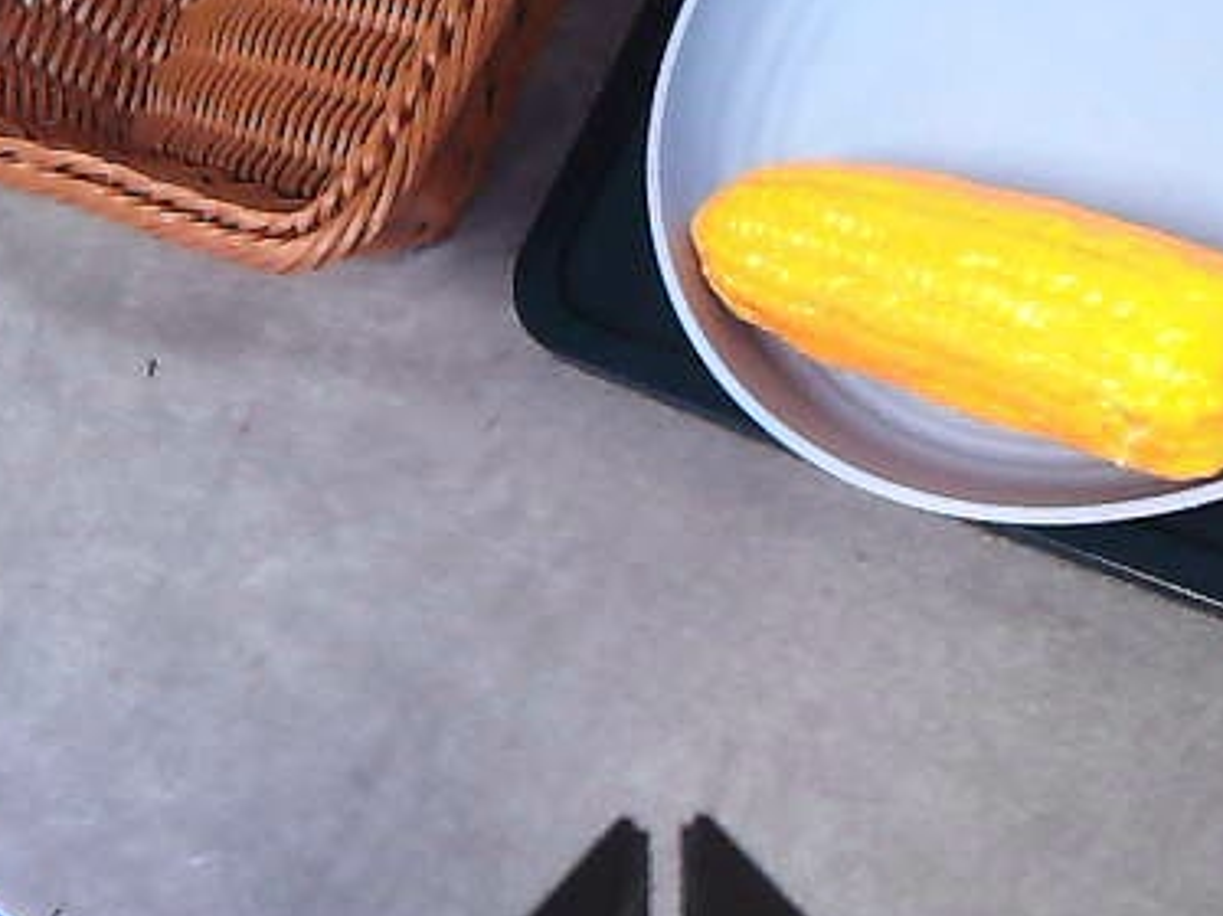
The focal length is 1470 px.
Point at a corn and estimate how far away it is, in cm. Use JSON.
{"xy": [1113, 338], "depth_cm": 26.7}
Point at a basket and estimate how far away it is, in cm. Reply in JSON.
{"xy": [256, 67], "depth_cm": 43.5}
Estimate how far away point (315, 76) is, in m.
0.42
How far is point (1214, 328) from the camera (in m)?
0.26
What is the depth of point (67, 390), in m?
0.44
